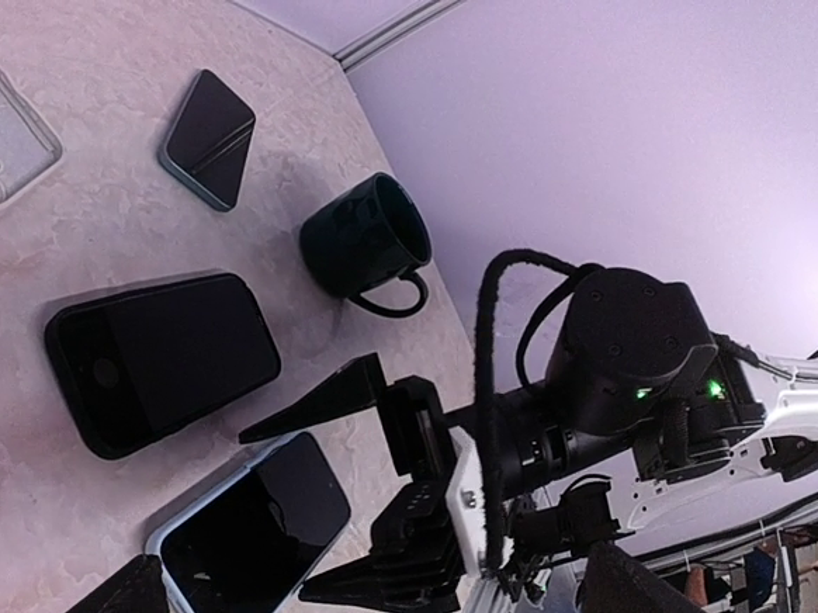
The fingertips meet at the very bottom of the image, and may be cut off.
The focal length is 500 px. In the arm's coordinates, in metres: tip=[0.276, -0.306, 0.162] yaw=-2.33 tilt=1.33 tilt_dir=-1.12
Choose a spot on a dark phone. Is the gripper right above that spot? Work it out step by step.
Dark phone: pixel (148, 359)
Where the gripper would land: (76, 599)
Gap right in the picture: about 0.002 m
Gap up in the picture: about 0.123 m
Picture right, in the arm's axes = (cos(yaw), sin(yaw)) = (cos(-2.33), sin(-2.33)) = (-0.688, -0.725)
Picture up, in the arm's axes = (-sin(yaw), cos(yaw)) = (0.725, -0.688)
Move = gap right * picture right + gap up * picture up = 0.002 * (-0.688, -0.725) + 0.123 * (0.725, -0.688) = (0.088, -0.086) m
Goal = tip + move = (0.276, -0.306) + (0.088, -0.086) = (0.364, -0.392) m
Distance to move = sqrt(0.088^2 + (-0.086)^2) = 0.123 m
Lined up (within 0.02 m)? 0.123 >= 0.02, so no
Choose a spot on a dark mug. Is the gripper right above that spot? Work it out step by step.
Dark mug: pixel (366, 239)
Where the gripper would land: (76, 599)
Gap right in the picture: about 0.118 m
Gap up in the picture: about 0.284 m
Picture right, in the arm's axes = (cos(yaw), sin(yaw)) = (cos(-2.33), sin(-2.33)) = (-0.688, -0.725)
Picture up, in the arm's axes = (-sin(yaw), cos(yaw)) = (0.725, -0.688)
Move = gap right * picture right + gap up * picture up = 0.118 * (-0.688, -0.725) + 0.284 * (0.725, -0.688) = (0.125, -0.281) m
Goal = tip + move = (0.276, -0.306) + (0.125, -0.281) = (0.401, -0.587) m
Distance to move = sqrt(0.125^2 + (-0.281)^2) = 0.308 m
Lined up (within 0.02 m)? 0.308 >= 0.02, so no
